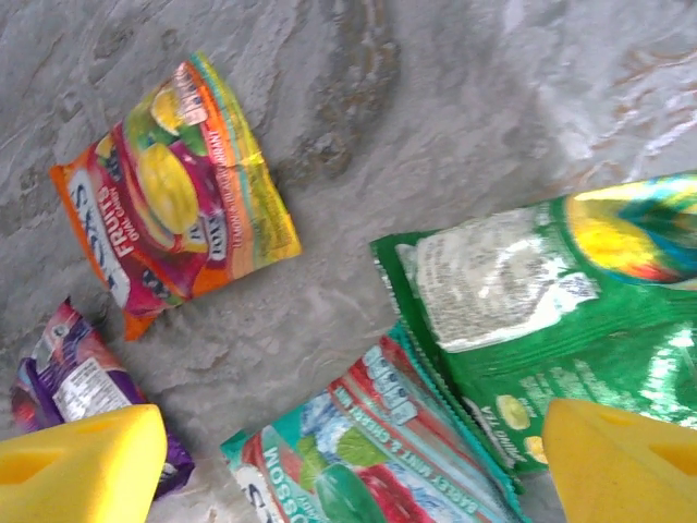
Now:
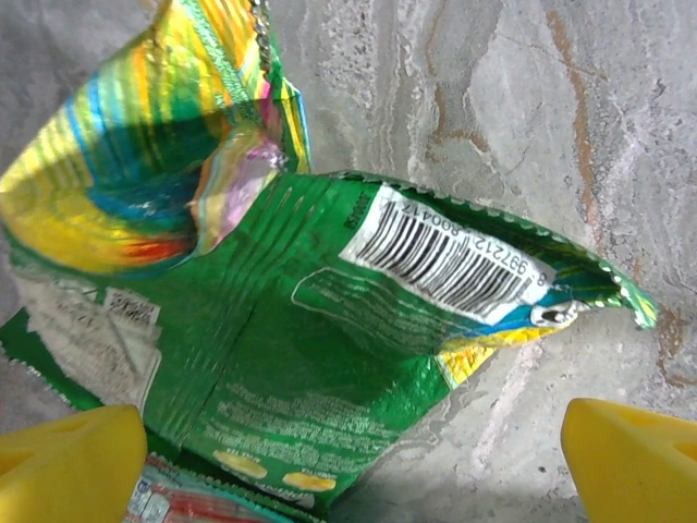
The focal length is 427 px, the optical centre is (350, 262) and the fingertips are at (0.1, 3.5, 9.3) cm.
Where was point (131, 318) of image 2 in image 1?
[567, 293]
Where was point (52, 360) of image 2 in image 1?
[402, 270]
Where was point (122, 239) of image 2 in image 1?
[642, 259]
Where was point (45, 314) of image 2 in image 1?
[504, 262]
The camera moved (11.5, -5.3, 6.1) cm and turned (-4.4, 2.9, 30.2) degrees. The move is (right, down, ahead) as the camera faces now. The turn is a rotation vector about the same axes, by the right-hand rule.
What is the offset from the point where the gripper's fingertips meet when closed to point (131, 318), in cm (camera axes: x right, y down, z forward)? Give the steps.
Same point in image 1: (567, 293)
Lens distortion: small
Without the rotation = (567, 293) rotated by (4.4, -2.9, -30.2) degrees = (521, 155)
Disparity in x = 521 − 131 = 390 px
Pixels from centre = 521 − 350 = 171 px
Depth = (focal length × move right − pixels from centre × move ahead) / disparity = (427 × 11.5 − 171 × 6.1) / 390 = (4910.5 − 1043.1) / 390 = 3867.4 / 390 = 9.9 cm
Right of the camera = (x − centre x) × depth / focal length = (131 − 350) × 9.9 / 427 = -5.1 cm
Down from the camera = (y − centre y) × depth / focal length = (318 − 262) × 9.9 / 427 = 1.3 cm
From the fingertips = (right, down, depth) − fingertips = (-5.1, 1.3, 9.9) − (0.1, 3.5, 9.3) = (-5.2, -2.2, 0.6) cm
If I closed now, would that point be between the fingertips? no
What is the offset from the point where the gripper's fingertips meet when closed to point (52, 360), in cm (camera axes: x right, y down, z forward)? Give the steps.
Same point in image 1: (402, 270)
Lens distortion: small
Without the rotation = (402, 270) rotated by (4.4, -2.9, -30.2) degrees = (370, 217)
Disparity in x = 370 − 52 = 318 px
Pixels from centre = 370 − 350 = 20 px
Depth = (focal length × move right − pixels from centre × move ahead) / disparity = (427 × 11.5 − 20 × 6.1) / 318 = (4910.5 − 122) / 318 = 4788.5 / 318 = 15.1 cm
Right of the camera ≈ -10.7 cm
Down from the camera ≈ 3.5 cm
From the fingertips = (right, down, depth) − fingertips = (-10.7, 3.5, 15.1) − (0.1, 3.5, 9.3) = (-10.8, 0.0, 5.8) cm
If I closed now, would that point be between the fingertips? no
